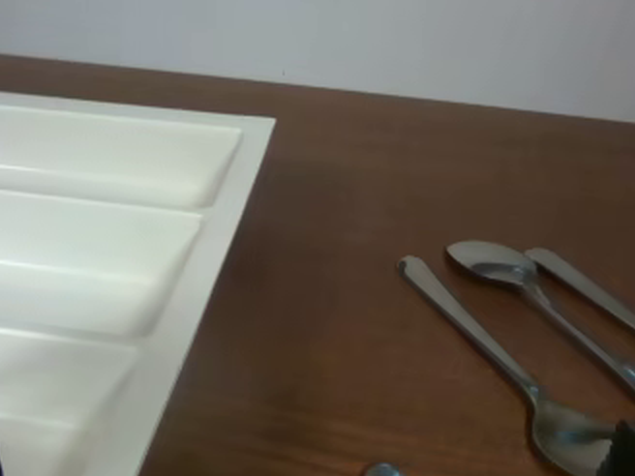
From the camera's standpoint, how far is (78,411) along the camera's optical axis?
11.12 inches

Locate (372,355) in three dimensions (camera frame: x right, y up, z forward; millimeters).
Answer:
(29, -62, 335)

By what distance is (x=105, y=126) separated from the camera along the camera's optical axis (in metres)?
0.436

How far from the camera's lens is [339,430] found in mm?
295

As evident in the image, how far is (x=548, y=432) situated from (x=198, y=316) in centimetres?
16.9

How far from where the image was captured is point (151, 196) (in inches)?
17.52

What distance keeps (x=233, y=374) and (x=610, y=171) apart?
359 millimetres

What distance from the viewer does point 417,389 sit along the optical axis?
31.8cm

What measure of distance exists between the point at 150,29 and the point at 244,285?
13.79 inches

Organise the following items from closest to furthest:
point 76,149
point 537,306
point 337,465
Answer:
point 337,465
point 537,306
point 76,149

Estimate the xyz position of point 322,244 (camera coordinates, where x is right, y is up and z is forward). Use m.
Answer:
(0.003, -0.004, 0.409)

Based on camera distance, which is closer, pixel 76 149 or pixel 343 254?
pixel 343 254

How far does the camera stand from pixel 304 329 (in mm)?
346

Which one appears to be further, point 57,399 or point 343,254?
point 343,254

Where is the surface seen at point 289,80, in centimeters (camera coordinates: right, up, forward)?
(-2.8, 15.6, 61.5)

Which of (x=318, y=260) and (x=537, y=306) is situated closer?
(x=537, y=306)

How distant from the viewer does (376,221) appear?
0.433 meters

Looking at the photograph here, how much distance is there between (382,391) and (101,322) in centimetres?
15.4

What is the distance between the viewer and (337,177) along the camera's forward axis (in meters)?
0.478

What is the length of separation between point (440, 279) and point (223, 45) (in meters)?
0.347

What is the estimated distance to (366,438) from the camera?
0.292m

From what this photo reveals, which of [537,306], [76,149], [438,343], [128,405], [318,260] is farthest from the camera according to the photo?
[76,149]

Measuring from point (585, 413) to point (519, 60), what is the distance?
0.365 meters
